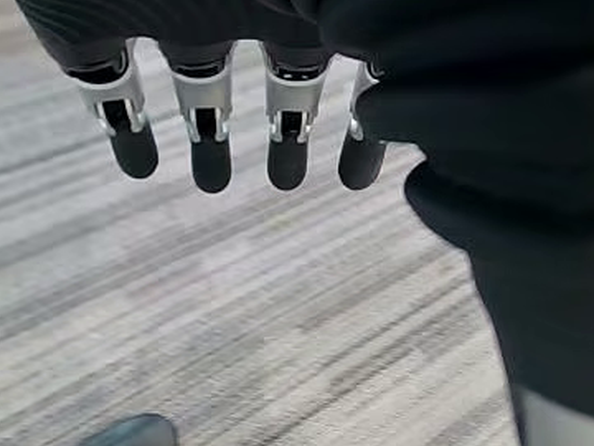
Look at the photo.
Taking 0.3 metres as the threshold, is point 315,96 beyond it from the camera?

no

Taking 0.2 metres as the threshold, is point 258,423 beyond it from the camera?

yes

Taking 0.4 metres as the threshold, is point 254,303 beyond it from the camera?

yes

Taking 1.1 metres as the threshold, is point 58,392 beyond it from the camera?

no

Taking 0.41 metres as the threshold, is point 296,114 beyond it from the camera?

no

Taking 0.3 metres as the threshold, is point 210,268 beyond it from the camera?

yes

